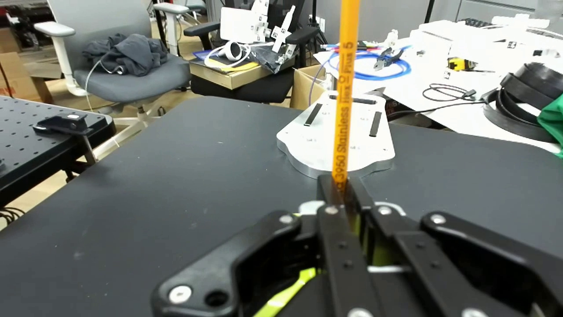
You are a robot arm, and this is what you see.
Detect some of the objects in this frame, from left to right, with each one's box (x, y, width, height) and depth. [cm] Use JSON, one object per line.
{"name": "black perforated table", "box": [0, 96, 115, 110], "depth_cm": 46.9}
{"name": "cardboard box", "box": [0, 52, 53, 51], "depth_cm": 206.3}
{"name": "cardboard box", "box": [0, 28, 21, 25], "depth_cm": 291.9}
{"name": "black perforated table", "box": [0, 97, 563, 220], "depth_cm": 49.5}
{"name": "gray office chair", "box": [35, 0, 156, 155], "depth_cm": 148.3}
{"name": "dark gray jacket", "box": [83, 33, 85, 43], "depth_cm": 153.1}
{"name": "black office chair", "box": [184, 0, 135, 103], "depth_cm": 155.5}
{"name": "cardboard box", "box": [190, 59, 104, 31], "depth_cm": 144.8}
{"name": "white metal plate", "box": [277, 92, 118, 86], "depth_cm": 50.2}
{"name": "cardboard box", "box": [290, 65, 36, 45], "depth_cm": 151.0}
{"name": "blue cable", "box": [328, 51, 83, 30], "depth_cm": 91.6}
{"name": "yellow tool", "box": [332, 0, 28, 192], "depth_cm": 13.3}
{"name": "black cable", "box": [388, 83, 97, 37], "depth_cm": 73.8}
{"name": "yellow tool", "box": [448, 57, 28, 14], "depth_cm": 83.5}
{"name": "black rubber belt roll", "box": [483, 90, 73, 53], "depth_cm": 60.1}
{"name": "black rubber belt roll", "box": [501, 73, 53, 37], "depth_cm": 64.4}
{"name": "black rubber belt roll", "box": [514, 64, 49, 35], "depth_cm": 62.9}

